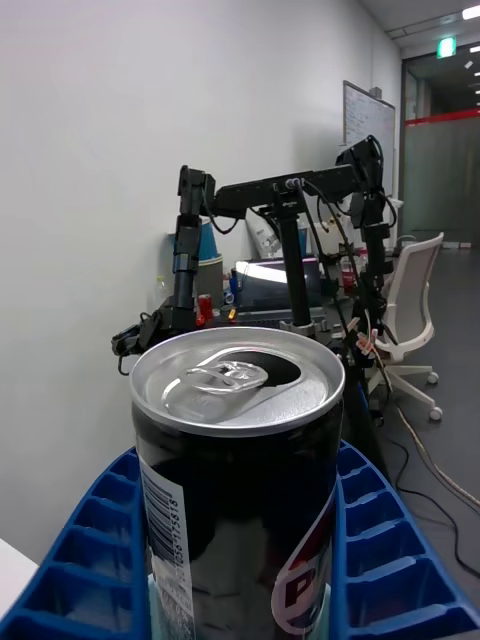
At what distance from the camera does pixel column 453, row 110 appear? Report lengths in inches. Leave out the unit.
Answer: 237.0
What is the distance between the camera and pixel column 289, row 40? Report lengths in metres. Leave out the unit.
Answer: 2.695
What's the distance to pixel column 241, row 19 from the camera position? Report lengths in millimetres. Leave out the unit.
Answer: 2195
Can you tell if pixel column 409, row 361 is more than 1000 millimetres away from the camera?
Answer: Yep
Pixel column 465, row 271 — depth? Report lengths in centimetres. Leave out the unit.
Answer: 475.4
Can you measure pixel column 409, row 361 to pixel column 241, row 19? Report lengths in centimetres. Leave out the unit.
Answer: 235.3
